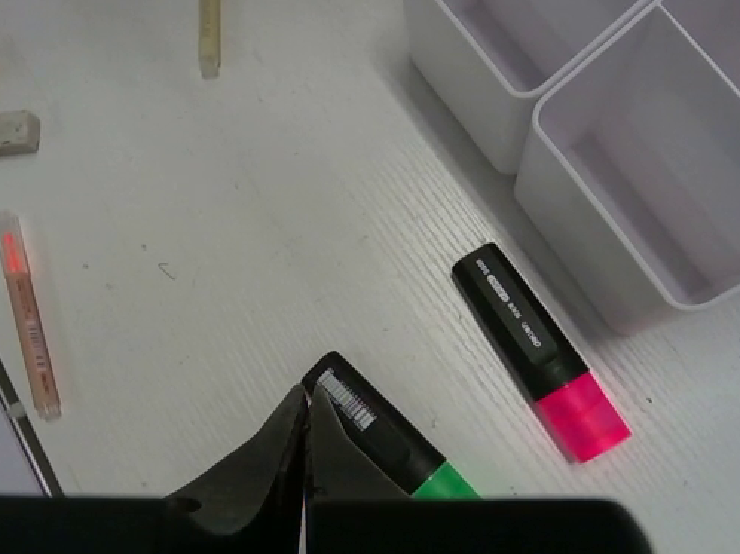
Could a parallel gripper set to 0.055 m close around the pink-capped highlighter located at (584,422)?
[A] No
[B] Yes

[B]

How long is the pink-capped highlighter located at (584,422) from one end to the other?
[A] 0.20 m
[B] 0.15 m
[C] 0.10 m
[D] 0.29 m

[C]

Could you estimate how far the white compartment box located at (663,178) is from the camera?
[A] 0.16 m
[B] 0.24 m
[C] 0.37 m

[B]

